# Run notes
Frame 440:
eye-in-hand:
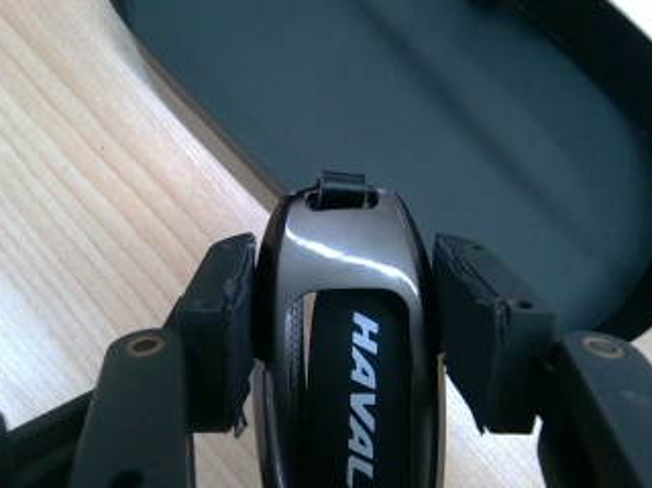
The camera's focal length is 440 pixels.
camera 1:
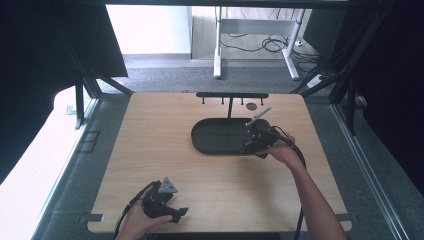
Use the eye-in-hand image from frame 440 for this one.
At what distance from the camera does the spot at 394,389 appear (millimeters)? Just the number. 87
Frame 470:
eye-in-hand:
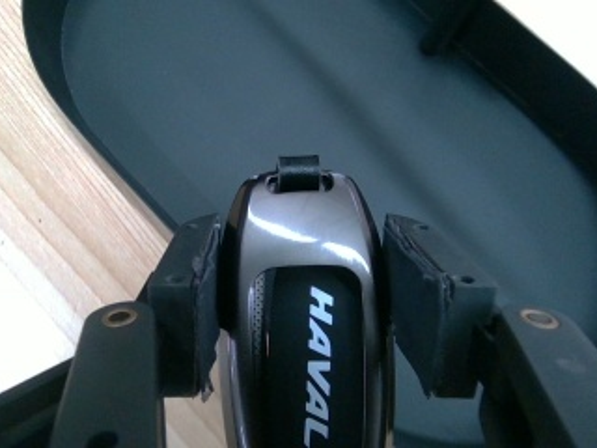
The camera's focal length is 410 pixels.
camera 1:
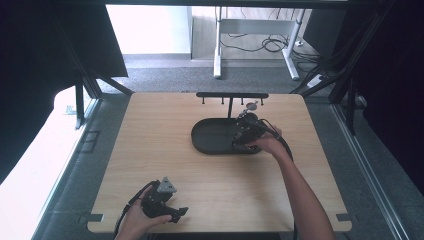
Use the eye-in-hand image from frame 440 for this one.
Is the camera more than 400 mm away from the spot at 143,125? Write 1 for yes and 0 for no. 0
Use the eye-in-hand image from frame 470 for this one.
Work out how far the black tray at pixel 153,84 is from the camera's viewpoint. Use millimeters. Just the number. 182
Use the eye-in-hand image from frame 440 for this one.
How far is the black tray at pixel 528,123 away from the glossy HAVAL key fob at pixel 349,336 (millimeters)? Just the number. 168
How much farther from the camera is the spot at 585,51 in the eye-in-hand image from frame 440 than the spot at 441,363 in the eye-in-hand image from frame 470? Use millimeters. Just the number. 135
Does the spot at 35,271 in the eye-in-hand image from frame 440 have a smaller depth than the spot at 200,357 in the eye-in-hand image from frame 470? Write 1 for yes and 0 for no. 0
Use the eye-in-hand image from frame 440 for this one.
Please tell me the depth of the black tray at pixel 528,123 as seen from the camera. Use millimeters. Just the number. 210
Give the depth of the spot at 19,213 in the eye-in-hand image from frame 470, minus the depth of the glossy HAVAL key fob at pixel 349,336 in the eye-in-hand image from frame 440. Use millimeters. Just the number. 80
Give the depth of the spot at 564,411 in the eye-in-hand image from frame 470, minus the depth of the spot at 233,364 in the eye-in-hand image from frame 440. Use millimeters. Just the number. -24
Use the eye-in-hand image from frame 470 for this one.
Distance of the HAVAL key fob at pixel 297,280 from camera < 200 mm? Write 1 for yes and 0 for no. 1
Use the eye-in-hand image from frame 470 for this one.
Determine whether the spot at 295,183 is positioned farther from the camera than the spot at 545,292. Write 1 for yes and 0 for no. 0
